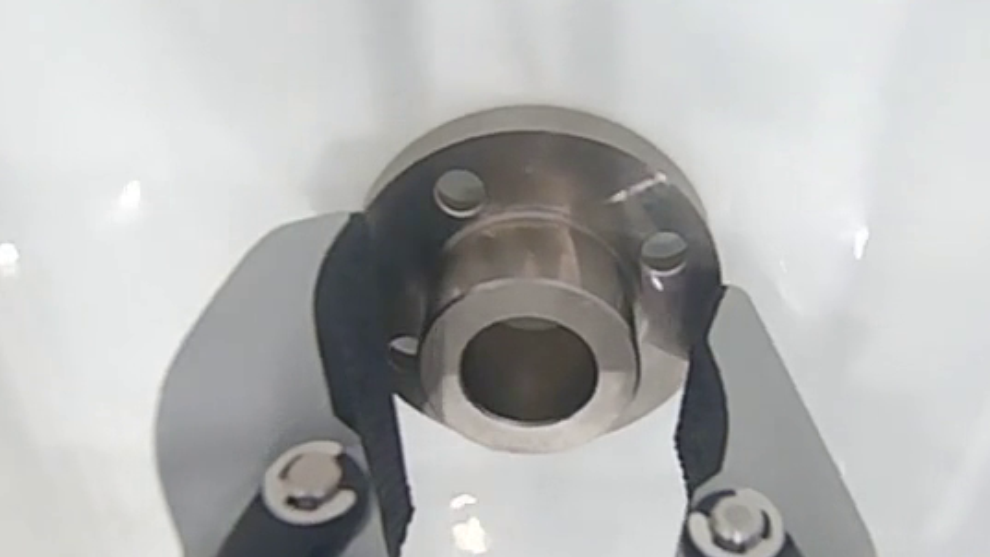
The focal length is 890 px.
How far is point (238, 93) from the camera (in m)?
0.117
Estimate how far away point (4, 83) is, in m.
0.117
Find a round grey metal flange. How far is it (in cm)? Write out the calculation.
Position in the image: (548, 255)
Opposite edges: (522, 108), (576, 445)
Span in pixels = √((576 − 522)² + (445 − 108)²) = 341 px
True span ≈ 4.8 cm
Distance from the camera = focal length × true span / span in pixels = 890 × 4.8 / 341 = 12.5 cm
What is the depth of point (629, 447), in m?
0.154
